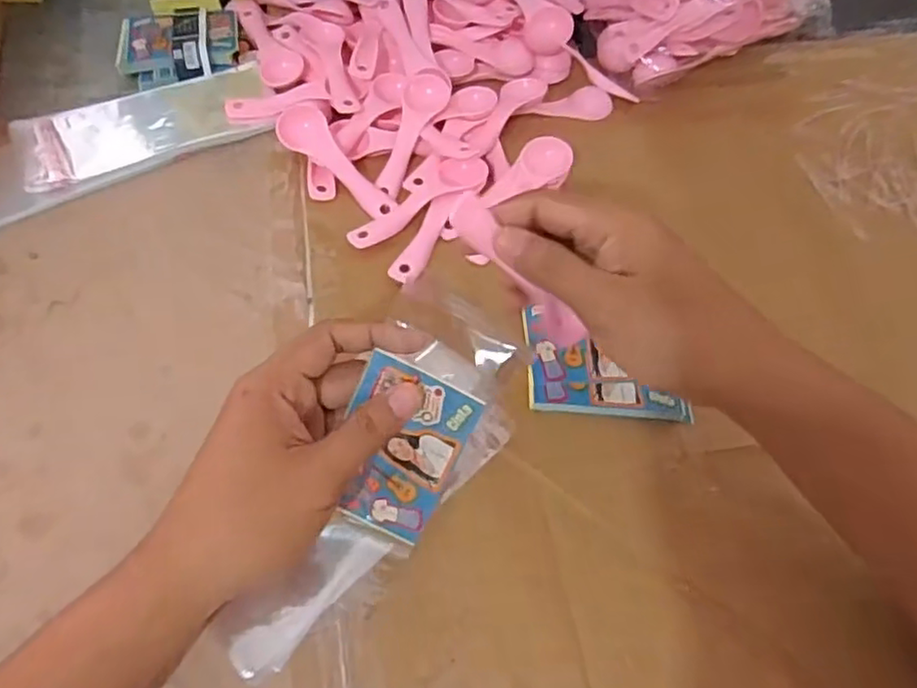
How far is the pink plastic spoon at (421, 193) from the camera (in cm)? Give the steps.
Edges: (347, 236), (486, 164)
Physical size parallel to the image plane ≈ 10.9 cm
Apparent size = √((486 − 347)² + (236 − 164)²) = 157 px
Focal length ≈ 650 px
Depth = focal length × physical size ÷ apparent size = 650 × 10.9 ÷ 157 = 45.1 cm
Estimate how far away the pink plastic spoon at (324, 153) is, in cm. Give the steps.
Edges: (286, 109), (375, 219)
Physical size parallel to the image plane ≈ 10.2 cm
Apparent size = √((375 − 286)² + (219 − 109)²) = 141 px
Depth = focal length × physical size ÷ apparent size = 650 × 10.2 ÷ 141 = 47.0 cm
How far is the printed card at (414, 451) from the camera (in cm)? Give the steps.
Edges: (431, 372), (359, 521)
Physical size parallel to the image plane ≈ 8.3 cm
Apparent size = √((431 − 359)² + (521 − 372)²) = 165 px
Depth = focal length × physical size ÷ apparent size = 650 × 8.3 ÷ 165 = 32.7 cm
